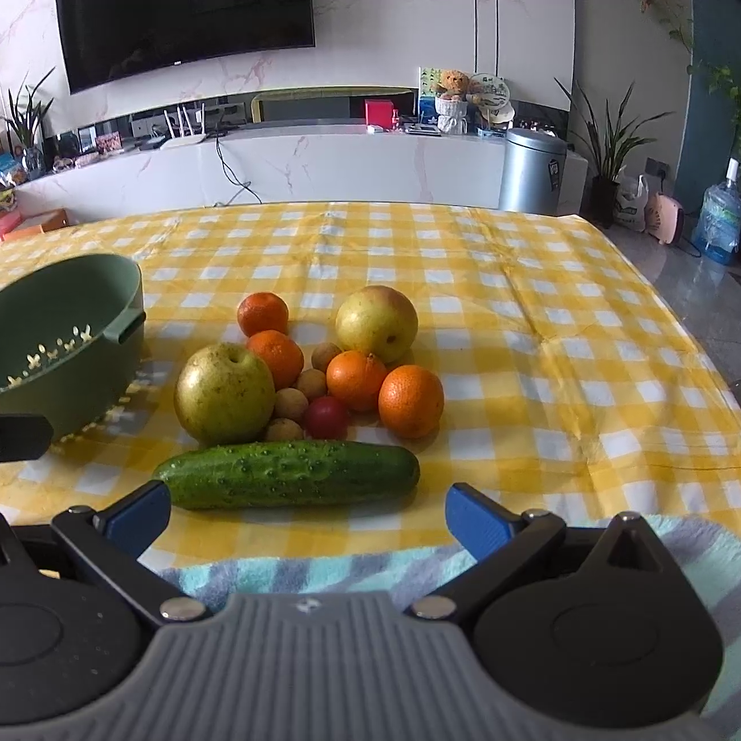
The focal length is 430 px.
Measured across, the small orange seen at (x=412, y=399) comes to 42 millimeters.
